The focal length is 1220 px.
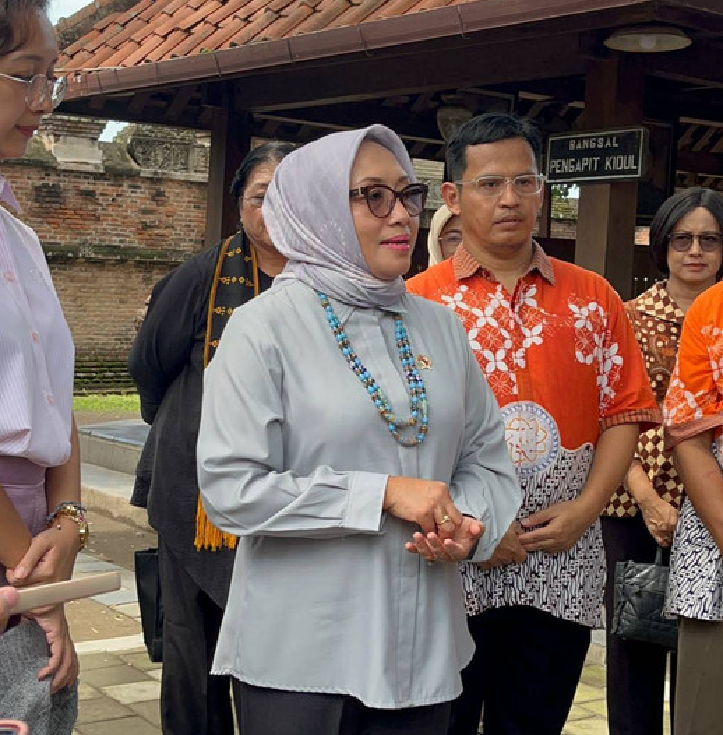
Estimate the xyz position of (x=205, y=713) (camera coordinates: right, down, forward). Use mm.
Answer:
(-523, 1160, 4129)

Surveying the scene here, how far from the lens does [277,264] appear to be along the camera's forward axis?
4223mm

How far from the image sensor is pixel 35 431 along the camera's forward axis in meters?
2.29

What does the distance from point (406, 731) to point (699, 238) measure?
8.03 feet

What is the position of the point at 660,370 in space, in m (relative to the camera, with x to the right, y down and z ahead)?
(1.04, 0.01, 4.28)

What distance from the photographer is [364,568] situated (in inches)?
98.6

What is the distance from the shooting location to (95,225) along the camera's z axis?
67.8 ft

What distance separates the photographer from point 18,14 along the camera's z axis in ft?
7.56

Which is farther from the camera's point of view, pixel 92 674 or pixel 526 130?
pixel 92 674

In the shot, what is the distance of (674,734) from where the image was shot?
3418 millimetres

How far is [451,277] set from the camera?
3479 millimetres

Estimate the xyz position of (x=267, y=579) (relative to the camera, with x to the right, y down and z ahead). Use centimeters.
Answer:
(-19, 44, 254)

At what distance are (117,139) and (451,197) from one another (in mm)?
18734

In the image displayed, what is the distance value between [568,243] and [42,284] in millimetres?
6821

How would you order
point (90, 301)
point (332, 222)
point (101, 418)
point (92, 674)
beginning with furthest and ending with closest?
point (90, 301)
point (101, 418)
point (92, 674)
point (332, 222)

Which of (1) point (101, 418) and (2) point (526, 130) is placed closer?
(2) point (526, 130)

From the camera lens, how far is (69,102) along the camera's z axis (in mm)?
9886

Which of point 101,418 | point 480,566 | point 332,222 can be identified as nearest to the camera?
point 332,222

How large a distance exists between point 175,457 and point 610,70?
3.37m

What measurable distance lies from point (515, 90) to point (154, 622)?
5.64 meters

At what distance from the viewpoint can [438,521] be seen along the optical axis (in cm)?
244

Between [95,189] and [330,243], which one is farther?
[95,189]

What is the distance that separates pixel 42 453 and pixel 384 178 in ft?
3.06
